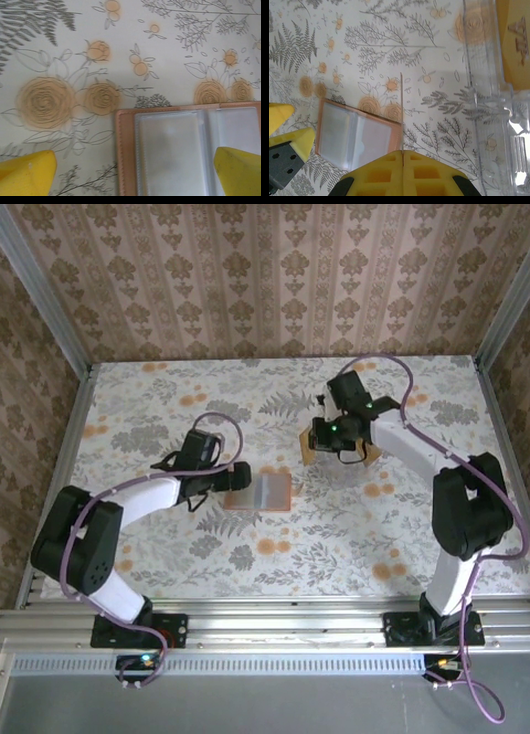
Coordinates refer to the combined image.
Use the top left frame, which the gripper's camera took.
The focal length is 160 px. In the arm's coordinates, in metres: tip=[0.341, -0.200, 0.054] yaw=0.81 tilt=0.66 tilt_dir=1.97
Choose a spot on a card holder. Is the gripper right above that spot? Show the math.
Card holder: at (125, 155)
Where the gripper would land: (122, 148)
Offset right in the image ≈ 0.004 m
Offset up in the image ≈ -0.006 m
Image right, in the arm's axes = (cos(yaw), sin(yaw)) = (cos(0.81), sin(0.81)) = (0.689, 0.724)
Image up, in the arm's axes = (-sin(yaw), cos(yaw)) = (-0.724, 0.689)
Move = offset right · image right + offset up · image up = 0.004 · (0.689, 0.724) + (-0.006) · (-0.724, 0.689) = (0.007, -0.001) m
New position = tip + move = (0.341, -0.200) + (0.007, -0.001) = (0.348, -0.201) m
Length of the move = √(0.007² + (-0.001)²) = 0.007 m
Lined up (within 0.02 m)? 0.007 < 0.02, so yes
